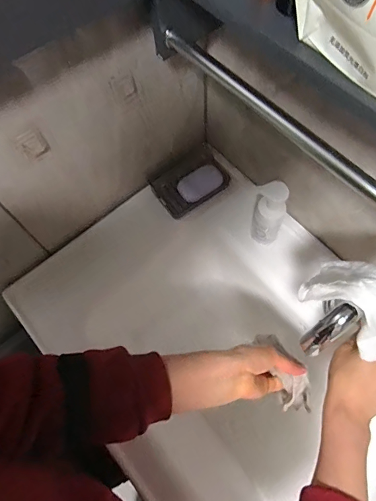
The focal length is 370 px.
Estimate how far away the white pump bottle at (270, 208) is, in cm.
60.7
